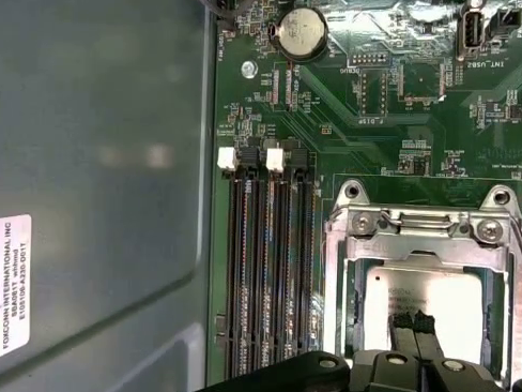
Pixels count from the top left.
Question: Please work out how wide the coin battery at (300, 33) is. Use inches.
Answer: My estimate is 0.8 inches.

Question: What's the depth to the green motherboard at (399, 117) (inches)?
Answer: Around 6.5 inches.

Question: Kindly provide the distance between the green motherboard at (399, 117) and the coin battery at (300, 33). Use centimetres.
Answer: I get 5.2 centimetres.

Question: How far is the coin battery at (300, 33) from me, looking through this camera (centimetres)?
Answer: I'd estimate 17.2 centimetres.

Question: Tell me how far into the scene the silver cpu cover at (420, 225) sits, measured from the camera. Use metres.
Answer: Its depth is about 0.157 metres.

